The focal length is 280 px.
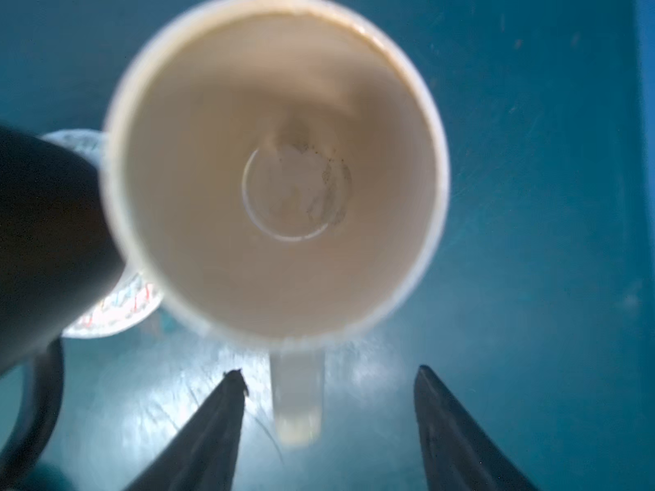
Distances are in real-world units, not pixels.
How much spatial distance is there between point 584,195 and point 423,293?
0.423ft

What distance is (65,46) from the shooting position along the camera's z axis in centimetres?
13.8

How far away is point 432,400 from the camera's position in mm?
82

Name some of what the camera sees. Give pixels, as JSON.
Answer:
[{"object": "mustard cup", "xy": [276, 170]}]

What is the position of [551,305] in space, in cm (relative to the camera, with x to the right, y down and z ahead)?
(15.7, 3.9, 20.0)

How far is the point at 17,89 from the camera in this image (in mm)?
139

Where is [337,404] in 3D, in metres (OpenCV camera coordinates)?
(0.006, 0.098, 0.190)

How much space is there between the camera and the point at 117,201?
6.3cm

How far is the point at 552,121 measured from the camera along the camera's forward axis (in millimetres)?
180

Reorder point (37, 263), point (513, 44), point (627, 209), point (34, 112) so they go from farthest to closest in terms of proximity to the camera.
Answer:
point (627, 209) → point (513, 44) → point (34, 112) → point (37, 263)

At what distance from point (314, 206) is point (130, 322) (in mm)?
124

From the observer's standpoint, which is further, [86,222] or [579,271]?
[579,271]

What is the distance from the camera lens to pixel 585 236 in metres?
0.20

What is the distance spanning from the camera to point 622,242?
0.20m

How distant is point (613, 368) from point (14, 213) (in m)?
0.34

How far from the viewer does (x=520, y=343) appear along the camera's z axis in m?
0.20

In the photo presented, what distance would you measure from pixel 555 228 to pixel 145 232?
237 mm
